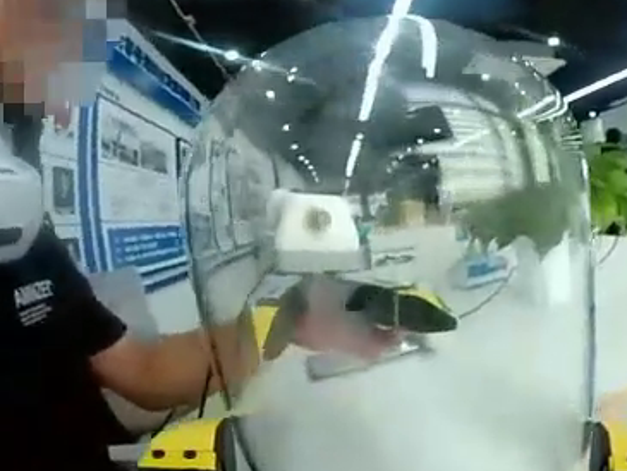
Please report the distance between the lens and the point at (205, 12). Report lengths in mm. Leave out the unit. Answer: 2784
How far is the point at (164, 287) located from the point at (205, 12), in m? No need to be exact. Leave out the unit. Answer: 2.37
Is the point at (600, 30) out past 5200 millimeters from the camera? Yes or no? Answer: No
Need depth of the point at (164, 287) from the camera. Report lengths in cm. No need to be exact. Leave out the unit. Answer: 256
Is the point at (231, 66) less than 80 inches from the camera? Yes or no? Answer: No
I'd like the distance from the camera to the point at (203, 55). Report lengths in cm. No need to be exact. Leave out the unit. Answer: 350
